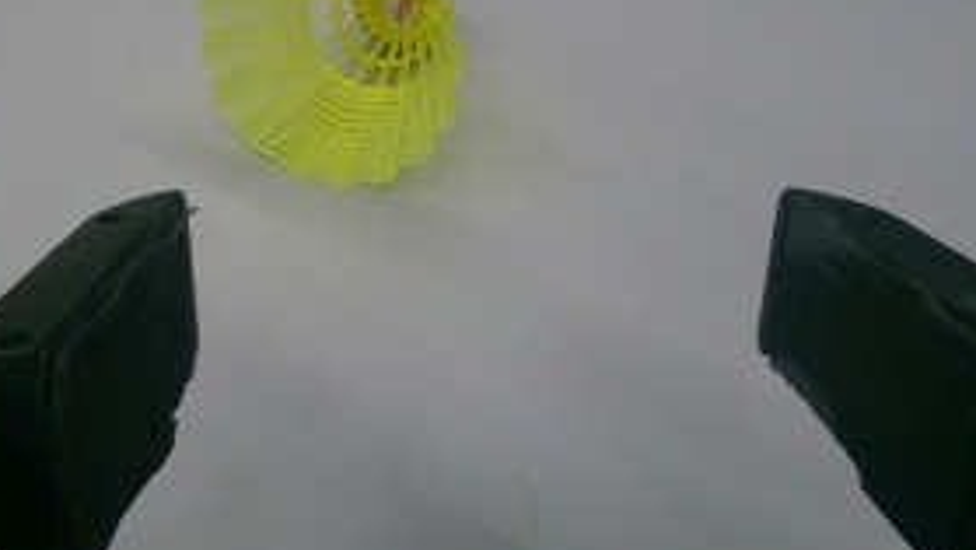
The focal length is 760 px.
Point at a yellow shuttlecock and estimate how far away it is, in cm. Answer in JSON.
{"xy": [334, 50], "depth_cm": 21.4}
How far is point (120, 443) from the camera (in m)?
0.074
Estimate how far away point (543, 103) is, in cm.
21.7
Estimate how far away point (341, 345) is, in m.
0.155
